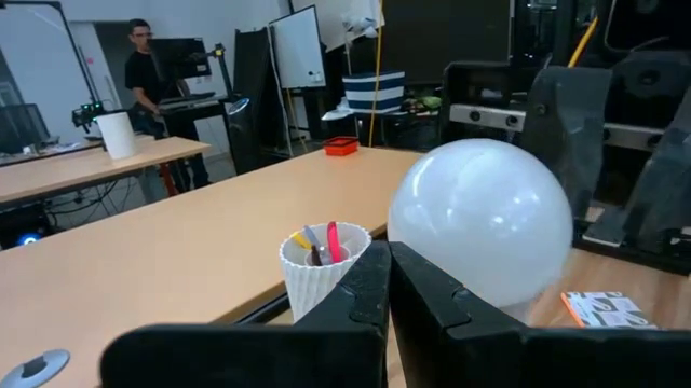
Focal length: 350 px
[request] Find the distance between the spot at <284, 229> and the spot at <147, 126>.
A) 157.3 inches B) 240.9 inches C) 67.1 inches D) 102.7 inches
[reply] D) 102.7 inches
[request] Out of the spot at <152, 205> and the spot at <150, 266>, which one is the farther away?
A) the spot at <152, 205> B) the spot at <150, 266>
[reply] A) the spot at <152, 205>
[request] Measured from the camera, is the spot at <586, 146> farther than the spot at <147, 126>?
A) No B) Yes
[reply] A) No
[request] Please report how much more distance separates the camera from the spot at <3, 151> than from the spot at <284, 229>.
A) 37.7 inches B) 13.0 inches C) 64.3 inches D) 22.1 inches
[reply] C) 64.3 inches
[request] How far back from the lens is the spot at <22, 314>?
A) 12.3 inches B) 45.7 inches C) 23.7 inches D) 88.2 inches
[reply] C) 23.7 inches
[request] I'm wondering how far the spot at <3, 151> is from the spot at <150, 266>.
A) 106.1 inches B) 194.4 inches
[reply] A) 106.1 inches
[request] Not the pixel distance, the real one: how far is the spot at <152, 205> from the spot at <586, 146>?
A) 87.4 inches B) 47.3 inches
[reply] B) 47.3 inches
